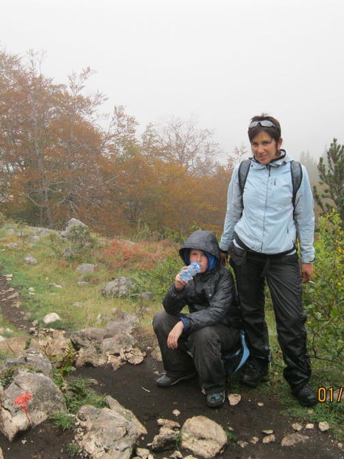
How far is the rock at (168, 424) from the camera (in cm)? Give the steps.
Opposite edges: (156, 422), (180, 426)
Real size ≈ 17.6 cm
Apparent size = sqrt((180 - 156)^2 + (426 - 422)^2) = 24 px
Focal length ≈ 350 px
Depth = focal length * real size / apparent size = 350 * 17.6 / 24 = 256.7 cm
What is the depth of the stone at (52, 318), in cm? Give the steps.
Opposite edges: (42, 321), (60, 316)
Real size ≈ 26.2 cm
Apparent size = sqrt((60 - 42)^2 + (321 - 316)^2) = 19 px
Depth = focal length * real size / apparent size = 350 * 26.2 / 19 = 482.6 cm
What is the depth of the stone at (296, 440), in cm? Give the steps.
Opposite edges: (280, 443), (308, 438)
Real size ≈ 19.3 cm
Apparent size = sqrt((308 - 280)^2 + (443 - 438)^2) = 28 px
Depth = focal length * real size / apparent size = 350 * 19.3 / 28 = 241.2 cm
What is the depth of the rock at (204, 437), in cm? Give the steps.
Opposite edges: (180, 437), (227, 437)
Real size ≈ 31.4 cm
Apparent size = 227 - 180 = 47 px
Depth = focal length * real size / apparent size = 350 * 31.4 / 47 = 233.8 cm
